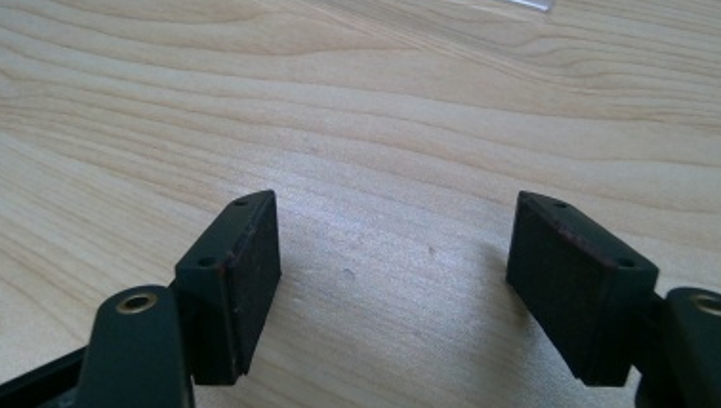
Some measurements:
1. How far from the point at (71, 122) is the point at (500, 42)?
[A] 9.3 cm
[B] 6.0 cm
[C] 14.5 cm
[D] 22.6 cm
C
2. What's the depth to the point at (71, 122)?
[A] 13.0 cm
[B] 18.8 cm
A
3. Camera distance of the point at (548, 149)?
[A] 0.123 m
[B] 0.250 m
A
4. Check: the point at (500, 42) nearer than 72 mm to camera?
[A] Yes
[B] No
B
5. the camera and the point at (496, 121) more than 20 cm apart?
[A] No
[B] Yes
A
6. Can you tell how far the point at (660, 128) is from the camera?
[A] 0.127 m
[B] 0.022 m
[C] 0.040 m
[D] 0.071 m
A
